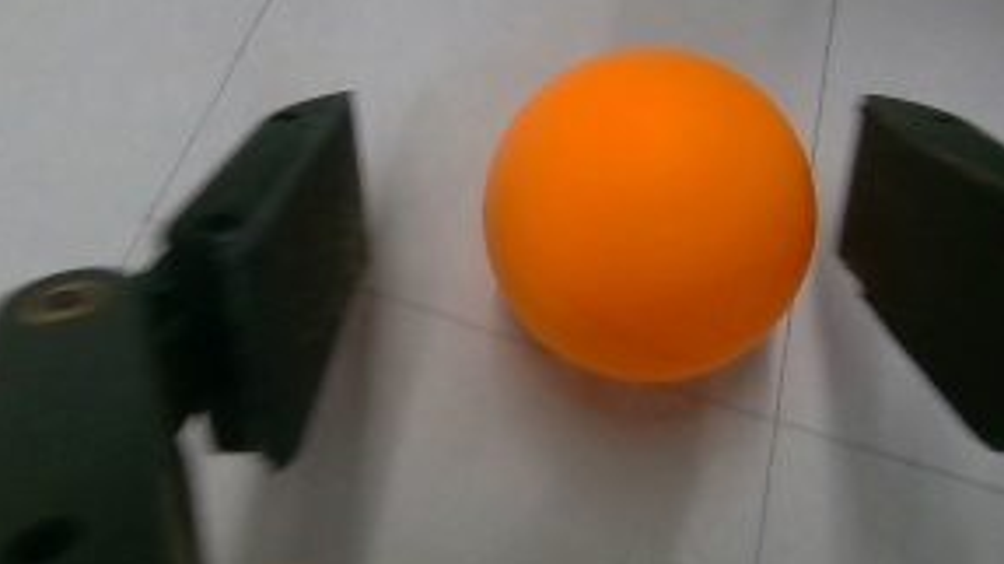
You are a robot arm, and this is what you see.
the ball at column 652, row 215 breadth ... 3.8 centimeters.
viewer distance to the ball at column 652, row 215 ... 7.8 centimeters.
